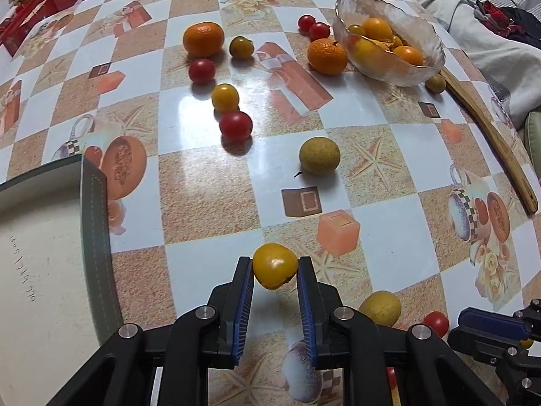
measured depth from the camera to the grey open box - 0.129 m
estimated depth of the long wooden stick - 0.215 m
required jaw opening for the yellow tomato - 0.021 m
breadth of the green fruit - 0.028 m
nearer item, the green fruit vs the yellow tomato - the yellow tomato
